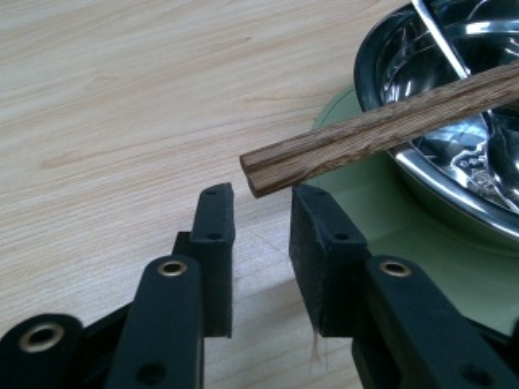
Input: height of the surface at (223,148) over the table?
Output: about 0.0 inches
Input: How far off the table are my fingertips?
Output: about 1.5 inches
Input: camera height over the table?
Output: about 5.4 inches
